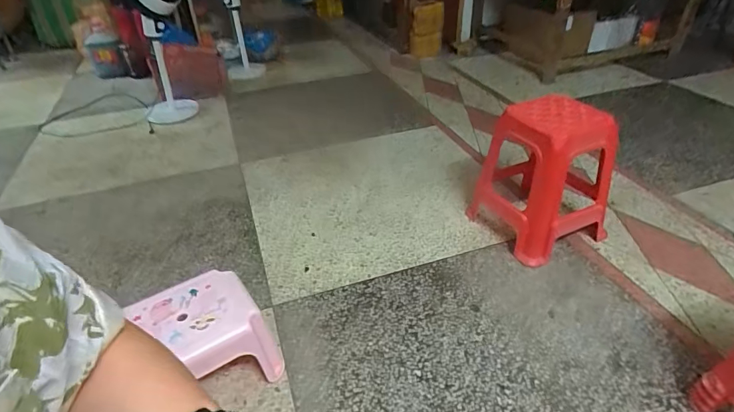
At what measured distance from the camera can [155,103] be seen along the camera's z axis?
8.228ft

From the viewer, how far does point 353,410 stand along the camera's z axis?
1.119 meters

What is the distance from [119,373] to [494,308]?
1.219m

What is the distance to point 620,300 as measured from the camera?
1402mm

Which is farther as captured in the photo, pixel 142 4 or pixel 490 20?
pixel 490 20

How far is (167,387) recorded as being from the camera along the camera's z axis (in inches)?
12.71

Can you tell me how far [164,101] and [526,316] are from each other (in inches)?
88.78

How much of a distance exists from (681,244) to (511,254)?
626 mm

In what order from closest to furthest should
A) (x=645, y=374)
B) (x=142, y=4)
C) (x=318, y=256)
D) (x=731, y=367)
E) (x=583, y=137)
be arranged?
(x=731, y=367)
(x=645, y=374)
(x=583, y=137)
(x=318, y=256)
(x=142, y=4)

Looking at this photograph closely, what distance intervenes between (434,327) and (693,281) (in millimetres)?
878

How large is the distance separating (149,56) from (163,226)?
123.6cm

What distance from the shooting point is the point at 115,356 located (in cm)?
32.4

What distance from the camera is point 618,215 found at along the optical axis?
169.4cm

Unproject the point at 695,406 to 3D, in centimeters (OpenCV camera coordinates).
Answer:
(81.6, 49.7, 107.2)

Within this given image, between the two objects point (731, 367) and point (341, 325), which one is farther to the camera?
point (341, 325)

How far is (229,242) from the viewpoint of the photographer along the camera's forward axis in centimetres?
167.0

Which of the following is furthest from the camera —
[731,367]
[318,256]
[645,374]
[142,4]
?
[142,4]

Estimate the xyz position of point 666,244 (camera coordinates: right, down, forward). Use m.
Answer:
(1.085, 0.141, 1.565)

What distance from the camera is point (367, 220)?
5.670ft

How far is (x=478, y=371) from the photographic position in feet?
3.925

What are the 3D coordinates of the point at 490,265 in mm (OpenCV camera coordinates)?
(431, 207, 1503)

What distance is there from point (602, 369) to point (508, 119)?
2.626 ft

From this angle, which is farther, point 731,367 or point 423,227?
point 423,227
